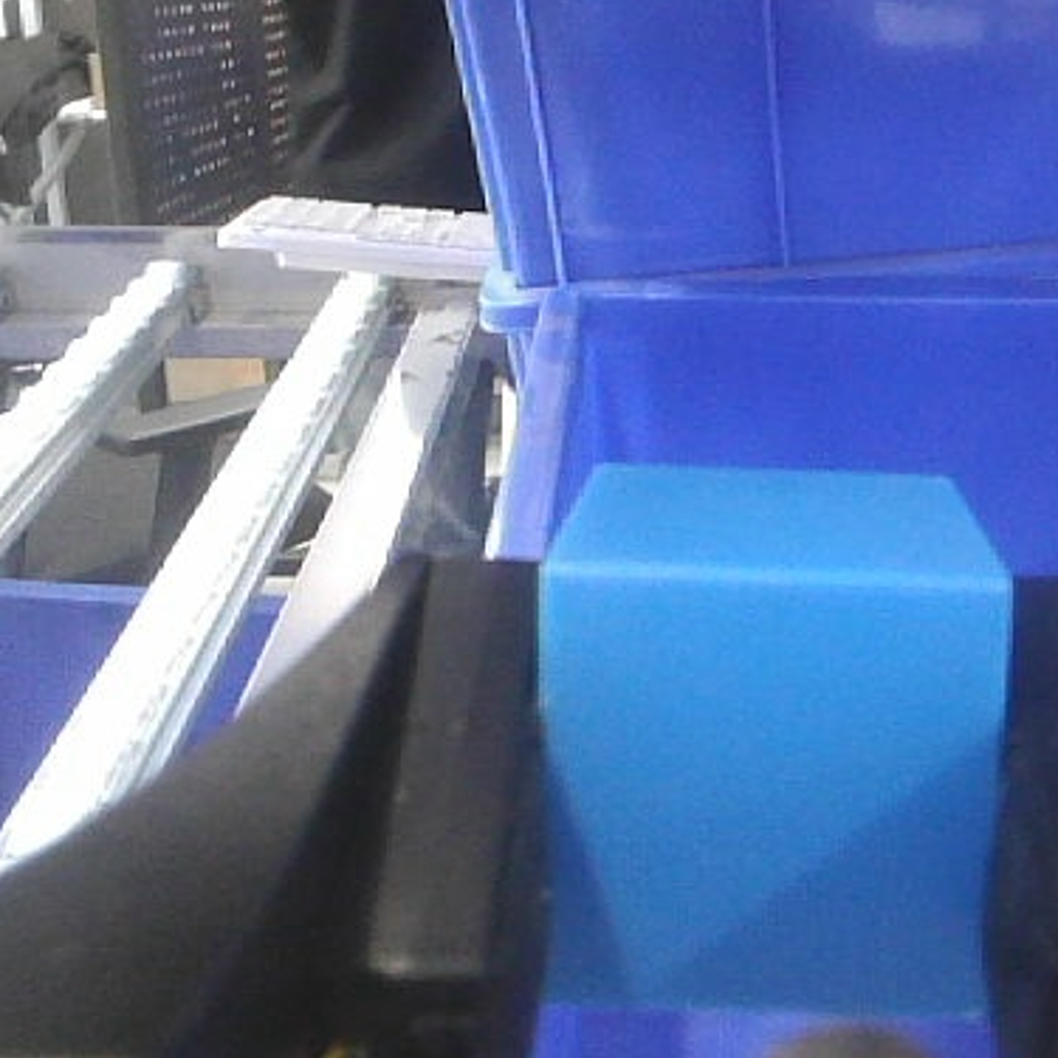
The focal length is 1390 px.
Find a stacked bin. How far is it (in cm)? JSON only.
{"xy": [986, 35], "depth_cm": 58.0}
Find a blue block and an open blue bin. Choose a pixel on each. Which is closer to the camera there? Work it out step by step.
Blue block: pixel (771, 723), depth ≈ 10.5 cm
Open blue bin: pixel (935, 362), depth ≈ 60.8 cm
Compare the depths: 10.5 < 60.8
Answer: blue block
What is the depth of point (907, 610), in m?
0.102
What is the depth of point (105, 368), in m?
0.903
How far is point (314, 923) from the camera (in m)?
0.078
